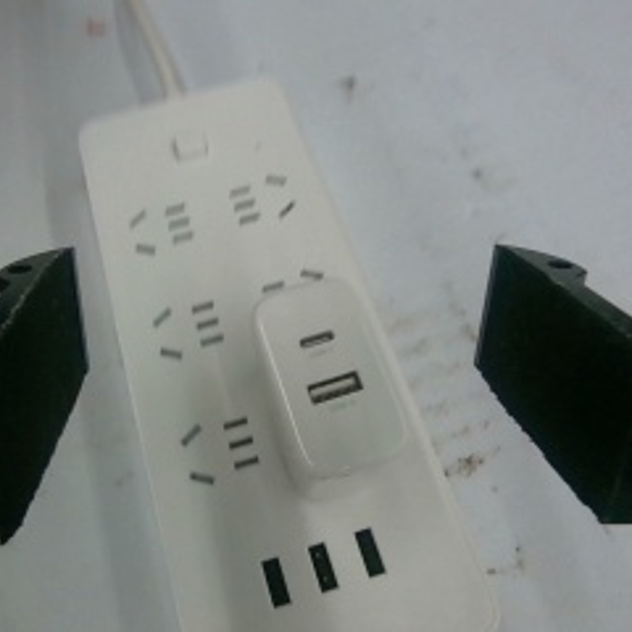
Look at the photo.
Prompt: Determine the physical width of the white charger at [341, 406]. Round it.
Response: 4 centimetres.

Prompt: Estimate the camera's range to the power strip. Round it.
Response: 21 centimetres.

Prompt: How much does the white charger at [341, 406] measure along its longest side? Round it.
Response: 7 centimetres.

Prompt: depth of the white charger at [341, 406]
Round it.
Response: 18 centimetres.

